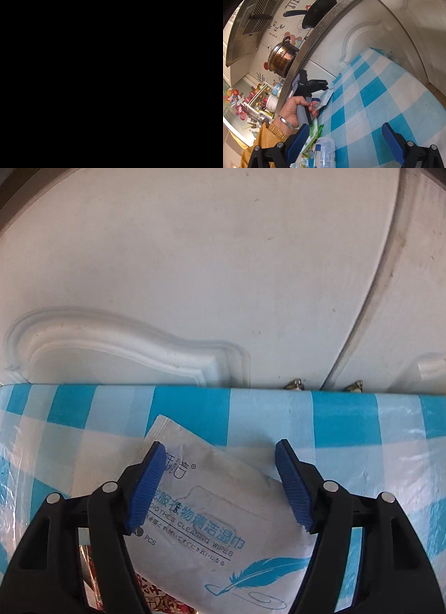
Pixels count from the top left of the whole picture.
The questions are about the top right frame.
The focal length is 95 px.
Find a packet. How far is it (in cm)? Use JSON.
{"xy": [326, 96], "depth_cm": 38.3}
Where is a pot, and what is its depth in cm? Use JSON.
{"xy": [281, 57], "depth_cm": 48.2}
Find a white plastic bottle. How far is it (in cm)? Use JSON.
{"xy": [324, 158], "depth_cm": 14.1}
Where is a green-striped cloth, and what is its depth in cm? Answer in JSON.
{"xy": [313, 132], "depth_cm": 24.3}
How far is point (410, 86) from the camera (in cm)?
12.3
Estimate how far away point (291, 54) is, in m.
0.515
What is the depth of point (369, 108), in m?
0.173
